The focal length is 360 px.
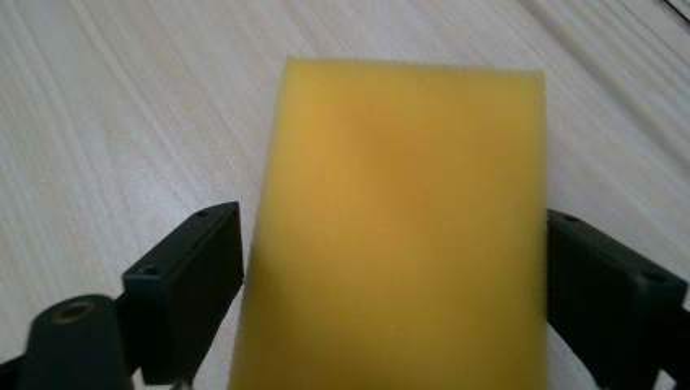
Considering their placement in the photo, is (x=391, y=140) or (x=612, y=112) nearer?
(x=391, y=140)

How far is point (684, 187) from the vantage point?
0.111m

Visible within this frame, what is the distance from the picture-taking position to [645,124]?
0.381ft

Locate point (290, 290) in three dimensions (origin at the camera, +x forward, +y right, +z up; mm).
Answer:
(81, -12, -22)

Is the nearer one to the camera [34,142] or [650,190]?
[650,190]

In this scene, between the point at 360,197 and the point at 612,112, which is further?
the point at 612,112

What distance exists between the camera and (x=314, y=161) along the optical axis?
3.40 inches

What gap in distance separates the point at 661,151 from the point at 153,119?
0.175m

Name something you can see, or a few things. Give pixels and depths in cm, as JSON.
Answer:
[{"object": "sponge", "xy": [399, 226], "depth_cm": 8.2}]

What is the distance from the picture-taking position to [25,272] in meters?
0.123

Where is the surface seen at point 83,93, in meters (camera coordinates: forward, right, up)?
(0.137, -0.102, 0.040)

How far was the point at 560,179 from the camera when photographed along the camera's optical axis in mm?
114

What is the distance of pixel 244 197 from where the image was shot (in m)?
0.122

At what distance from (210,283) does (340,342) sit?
0.101 ft

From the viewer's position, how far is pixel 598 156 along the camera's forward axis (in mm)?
115

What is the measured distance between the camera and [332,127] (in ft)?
0.288

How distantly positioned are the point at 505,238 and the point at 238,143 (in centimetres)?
9.2

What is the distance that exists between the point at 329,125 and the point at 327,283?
38 millimetres
